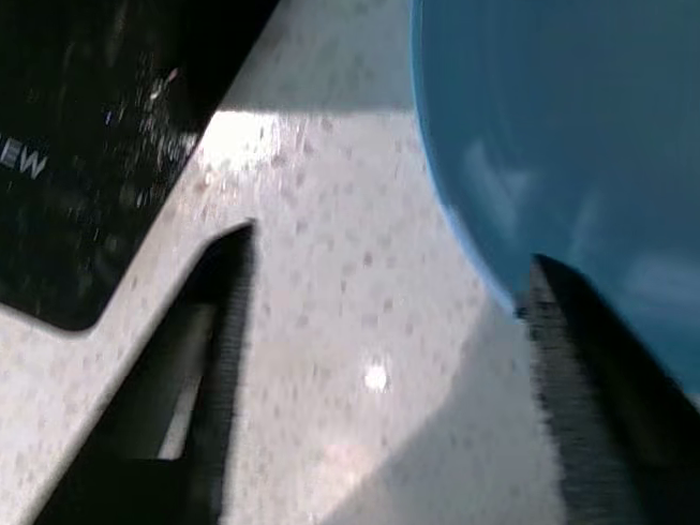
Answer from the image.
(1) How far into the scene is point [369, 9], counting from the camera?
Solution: 0.167 meters
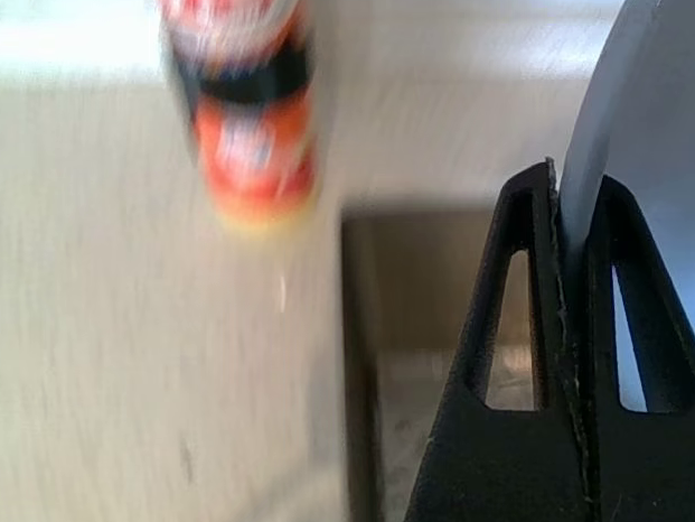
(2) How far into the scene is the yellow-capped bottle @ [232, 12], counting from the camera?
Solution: 0.273 meters
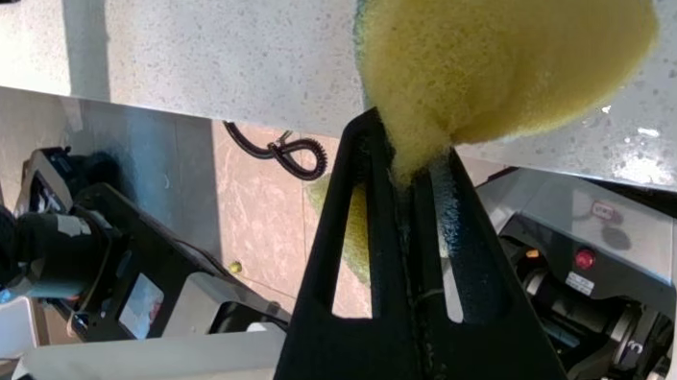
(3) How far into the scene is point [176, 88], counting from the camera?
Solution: 0.532 meters
